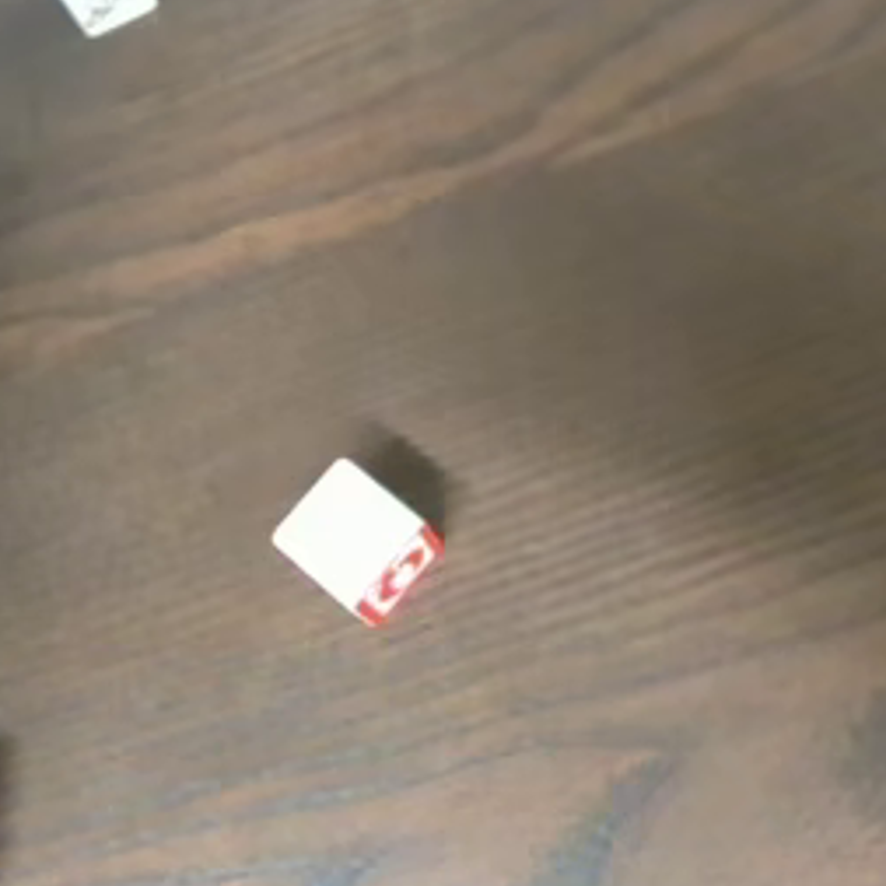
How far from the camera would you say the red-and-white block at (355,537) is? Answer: Roughly 300 mm.
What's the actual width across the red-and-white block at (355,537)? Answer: Roughly 37 mm.
